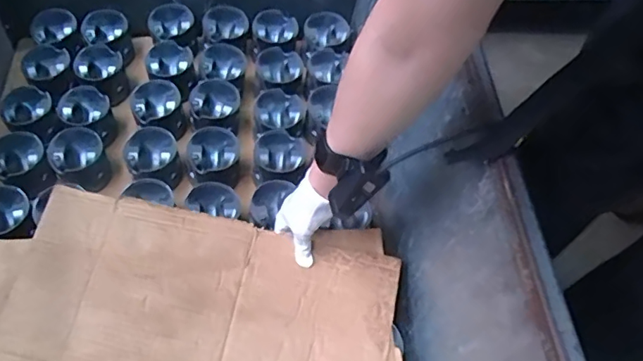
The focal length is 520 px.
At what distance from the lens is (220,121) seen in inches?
35.02

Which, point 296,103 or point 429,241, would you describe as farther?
point 296,103

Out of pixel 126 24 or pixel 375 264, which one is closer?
pixel 375 264

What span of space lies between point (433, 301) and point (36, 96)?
0.734 meters

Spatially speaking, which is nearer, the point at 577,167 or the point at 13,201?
the point at 577,167

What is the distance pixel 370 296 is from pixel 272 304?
5.03 inches

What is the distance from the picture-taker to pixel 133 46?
1.000 meters

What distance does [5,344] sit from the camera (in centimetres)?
59.5

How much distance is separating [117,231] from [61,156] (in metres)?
0.213

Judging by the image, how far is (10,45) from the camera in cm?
98.0

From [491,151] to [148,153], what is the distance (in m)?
0.544

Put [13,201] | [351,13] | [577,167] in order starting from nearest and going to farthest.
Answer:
[577,167]
[13,201]
[351,13]

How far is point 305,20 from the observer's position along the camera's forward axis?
1047 millimetres

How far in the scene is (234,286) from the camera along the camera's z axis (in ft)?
2.190

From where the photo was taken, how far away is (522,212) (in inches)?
18.64

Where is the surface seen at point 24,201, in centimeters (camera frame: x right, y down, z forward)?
(-45.3, 3.1, 73.8)

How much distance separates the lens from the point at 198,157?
828 mm

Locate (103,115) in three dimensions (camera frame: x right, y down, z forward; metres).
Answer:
(-0.371, -0.112, 0.850)

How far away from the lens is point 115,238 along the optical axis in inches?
26.65

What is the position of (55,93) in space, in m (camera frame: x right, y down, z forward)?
(-0.468, -0.155, 0.873)

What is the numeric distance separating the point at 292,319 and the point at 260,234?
122 mm

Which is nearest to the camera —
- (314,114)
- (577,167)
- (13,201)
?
(577,167)

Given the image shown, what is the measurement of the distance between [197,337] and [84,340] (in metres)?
0.142
